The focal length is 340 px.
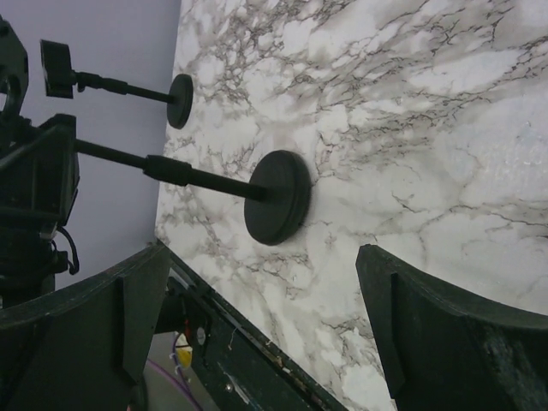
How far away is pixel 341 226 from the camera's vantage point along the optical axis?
32.0 centimetres

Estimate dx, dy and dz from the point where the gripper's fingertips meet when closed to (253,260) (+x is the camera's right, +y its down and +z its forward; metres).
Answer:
(-0.024, 0.050, 0.292)

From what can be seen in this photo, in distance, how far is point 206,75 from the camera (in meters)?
0.593

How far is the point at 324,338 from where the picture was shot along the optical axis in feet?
1.080

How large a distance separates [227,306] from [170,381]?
272 millimetres

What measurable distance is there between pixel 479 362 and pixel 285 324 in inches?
13.22

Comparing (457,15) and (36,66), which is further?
(36,66)

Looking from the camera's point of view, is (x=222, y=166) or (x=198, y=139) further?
(x=198, y=139)

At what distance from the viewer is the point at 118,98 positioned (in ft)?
2.404

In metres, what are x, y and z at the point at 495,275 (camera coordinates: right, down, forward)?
(0.139, 0.043, 0.211)

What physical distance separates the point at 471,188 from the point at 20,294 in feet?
1.461

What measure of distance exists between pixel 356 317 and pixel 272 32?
0.357 metres

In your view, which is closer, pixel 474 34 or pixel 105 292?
pixel 105 292

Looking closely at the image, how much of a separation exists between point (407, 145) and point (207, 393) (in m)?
0.476

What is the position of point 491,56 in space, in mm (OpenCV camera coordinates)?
(142, -99, 220)

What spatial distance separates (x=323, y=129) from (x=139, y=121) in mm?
565

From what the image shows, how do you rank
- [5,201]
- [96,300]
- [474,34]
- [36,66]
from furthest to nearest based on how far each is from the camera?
[36,66]
[5,201]
[474,34]
[96,300]

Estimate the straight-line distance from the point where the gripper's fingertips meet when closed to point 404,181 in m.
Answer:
0.165

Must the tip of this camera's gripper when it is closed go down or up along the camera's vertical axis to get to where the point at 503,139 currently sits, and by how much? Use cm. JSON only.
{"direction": "up", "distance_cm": 6.3}

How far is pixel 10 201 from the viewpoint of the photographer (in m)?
0.281

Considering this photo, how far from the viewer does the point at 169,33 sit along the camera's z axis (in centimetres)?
77.2

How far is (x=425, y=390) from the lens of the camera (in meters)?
0.083

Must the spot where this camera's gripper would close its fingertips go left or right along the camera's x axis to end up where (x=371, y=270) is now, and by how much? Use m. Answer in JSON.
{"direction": "right", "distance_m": 0.043}

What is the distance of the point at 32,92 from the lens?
65.1 cm

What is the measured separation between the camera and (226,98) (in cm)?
52.6

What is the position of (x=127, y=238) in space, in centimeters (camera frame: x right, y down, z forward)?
(-36.2, 7.5, 81.2)

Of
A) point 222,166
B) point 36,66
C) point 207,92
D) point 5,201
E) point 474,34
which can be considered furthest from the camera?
point 36,66
